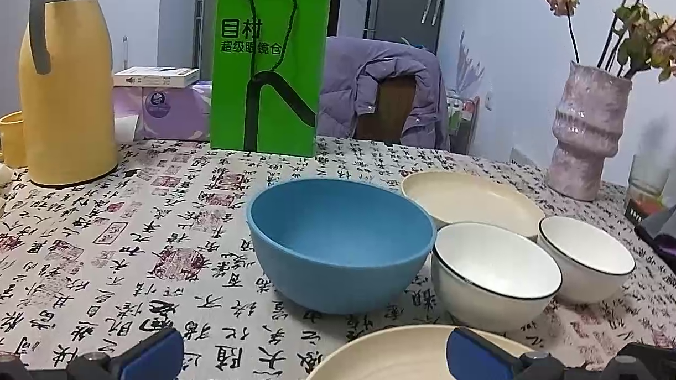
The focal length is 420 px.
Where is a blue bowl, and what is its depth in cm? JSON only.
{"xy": [338, 246], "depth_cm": 37.6}
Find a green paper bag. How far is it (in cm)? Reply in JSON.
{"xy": [270, 29], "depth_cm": 57.1}
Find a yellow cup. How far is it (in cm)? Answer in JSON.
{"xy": [9, 126], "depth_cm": 49.8}
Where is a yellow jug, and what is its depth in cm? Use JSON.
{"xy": [67, 47], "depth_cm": 40.6}
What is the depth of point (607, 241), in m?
0.37
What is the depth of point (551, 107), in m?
1.31
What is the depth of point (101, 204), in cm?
44.9
